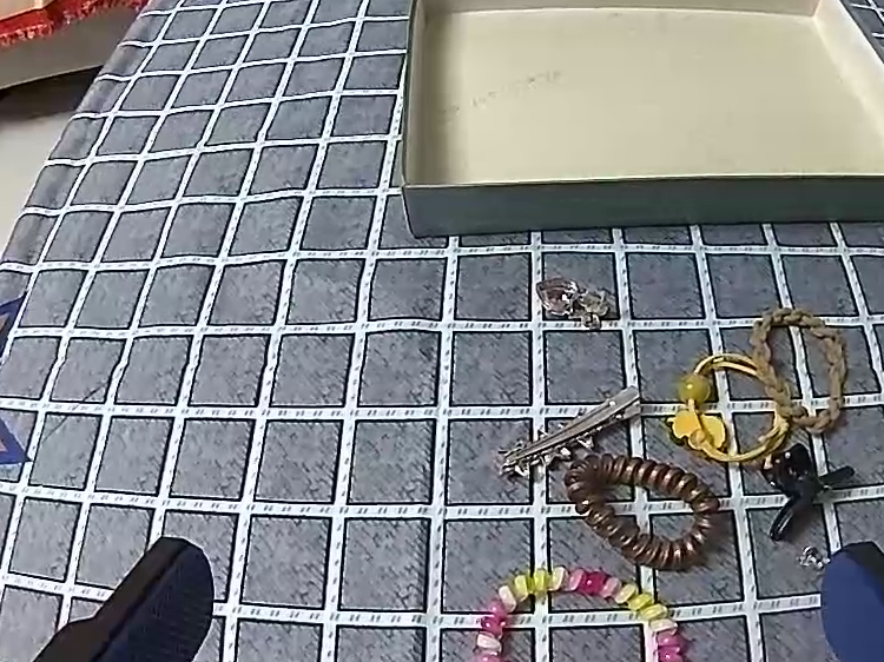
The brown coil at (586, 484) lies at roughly 26.4 cm from the camera.
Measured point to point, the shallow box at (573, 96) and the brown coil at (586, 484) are 24.9 cm apart.
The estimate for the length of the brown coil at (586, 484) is 5.7 cm.
